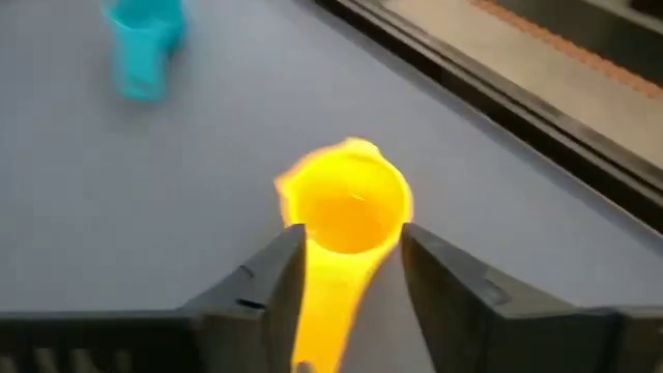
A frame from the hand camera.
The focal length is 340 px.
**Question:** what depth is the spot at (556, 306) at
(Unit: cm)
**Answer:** 5.9 cm.

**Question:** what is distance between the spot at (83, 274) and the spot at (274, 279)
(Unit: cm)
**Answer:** 20.8 cm.

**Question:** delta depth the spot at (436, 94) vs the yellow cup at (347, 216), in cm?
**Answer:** 7.3 cm.

